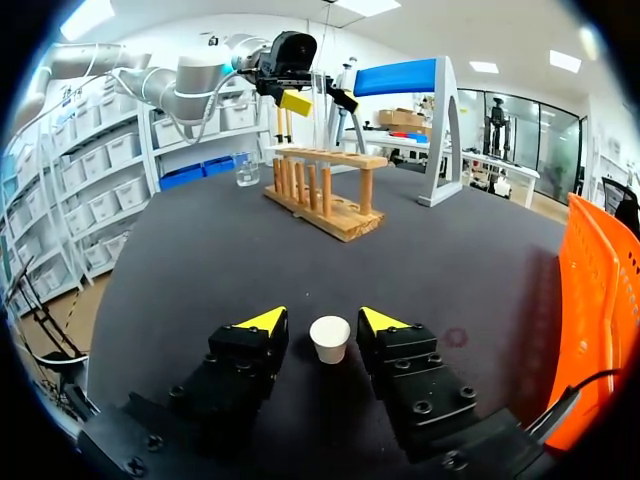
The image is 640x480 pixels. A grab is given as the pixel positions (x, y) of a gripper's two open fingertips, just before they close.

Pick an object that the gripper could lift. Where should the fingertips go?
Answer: [[294, 348], [367, 343]]

